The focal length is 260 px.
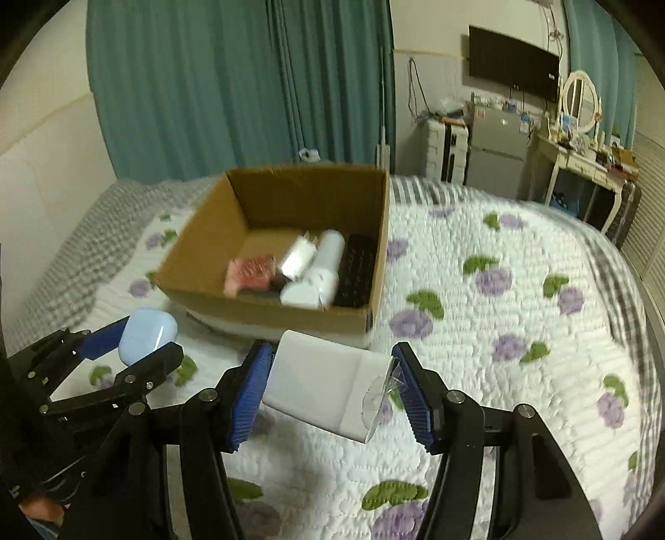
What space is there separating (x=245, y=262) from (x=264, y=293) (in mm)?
89

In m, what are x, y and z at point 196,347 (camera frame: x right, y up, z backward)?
(-0.170, -0.085, -0.282)

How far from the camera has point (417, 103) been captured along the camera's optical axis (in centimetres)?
152.0

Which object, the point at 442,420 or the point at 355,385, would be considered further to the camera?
the point at 355,385

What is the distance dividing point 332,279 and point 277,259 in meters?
0.104

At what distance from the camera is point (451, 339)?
249mm

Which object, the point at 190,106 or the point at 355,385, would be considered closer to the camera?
the point at 355,385

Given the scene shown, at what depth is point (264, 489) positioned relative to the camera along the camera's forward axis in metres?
0.152

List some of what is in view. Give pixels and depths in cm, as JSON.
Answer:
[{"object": "pink packet", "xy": [249, 270], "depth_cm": 33.7}, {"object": "white charger block", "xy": [322, 388], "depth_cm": 10.0}, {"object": "black remote", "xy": [358, 270], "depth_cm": 30.7}, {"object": "box", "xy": [266, 310], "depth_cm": 20.2}]

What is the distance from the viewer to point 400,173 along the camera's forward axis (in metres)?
1.986

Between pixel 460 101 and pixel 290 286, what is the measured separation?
1775 mm

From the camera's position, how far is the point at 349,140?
6.358 feet

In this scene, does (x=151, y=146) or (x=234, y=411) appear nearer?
(x=234, y=411)

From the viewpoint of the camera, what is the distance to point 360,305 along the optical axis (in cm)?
28.2

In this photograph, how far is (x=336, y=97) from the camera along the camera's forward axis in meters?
1.711

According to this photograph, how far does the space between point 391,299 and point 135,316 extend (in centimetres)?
26.4

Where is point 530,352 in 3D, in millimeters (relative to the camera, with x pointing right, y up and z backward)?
(210, -78, -203)

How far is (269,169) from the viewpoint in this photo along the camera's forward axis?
30.3cm
